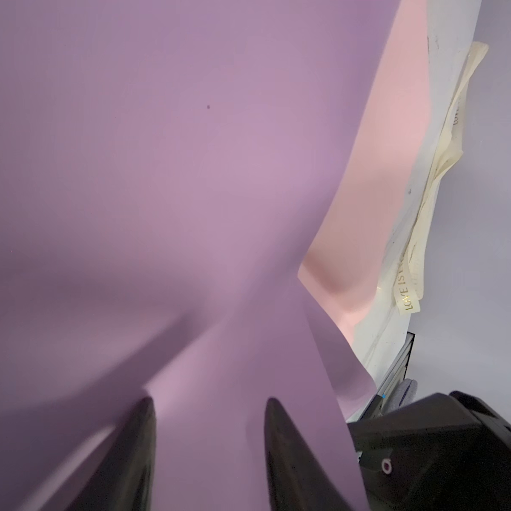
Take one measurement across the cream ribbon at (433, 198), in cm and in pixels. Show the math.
Real span ≈ 38.8 cm
Endpoints: (402, 313), (476, 41)
Span in the image = √((476 - 402)² + (313 - 41)²) = 282 px
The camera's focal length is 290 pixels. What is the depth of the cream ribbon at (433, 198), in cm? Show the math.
Depth = focal length · real span / span in the image = 290 · 38.8 / 282 = 39.9 cm
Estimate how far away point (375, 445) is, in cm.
12.8
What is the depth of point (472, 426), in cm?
13.0
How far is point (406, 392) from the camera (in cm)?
56.5
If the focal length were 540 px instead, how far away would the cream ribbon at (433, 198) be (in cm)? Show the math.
Depth = focal length · real span / span in the image = 540 · 38.8 / 282 = 74.3 cm
